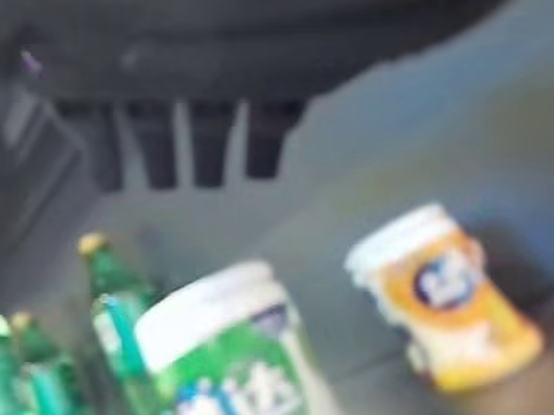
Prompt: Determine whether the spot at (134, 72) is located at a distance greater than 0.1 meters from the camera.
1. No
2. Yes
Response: 1

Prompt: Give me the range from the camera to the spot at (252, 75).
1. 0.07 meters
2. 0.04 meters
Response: 1

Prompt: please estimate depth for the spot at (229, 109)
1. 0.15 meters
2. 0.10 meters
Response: 2

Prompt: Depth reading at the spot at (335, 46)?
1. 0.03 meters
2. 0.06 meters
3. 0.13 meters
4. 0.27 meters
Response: 2

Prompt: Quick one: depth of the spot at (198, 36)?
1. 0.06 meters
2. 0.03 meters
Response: 1

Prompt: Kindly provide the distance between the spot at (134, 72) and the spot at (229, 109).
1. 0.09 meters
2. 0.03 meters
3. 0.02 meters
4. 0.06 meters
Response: 2

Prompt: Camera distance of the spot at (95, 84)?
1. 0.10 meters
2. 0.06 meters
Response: 2

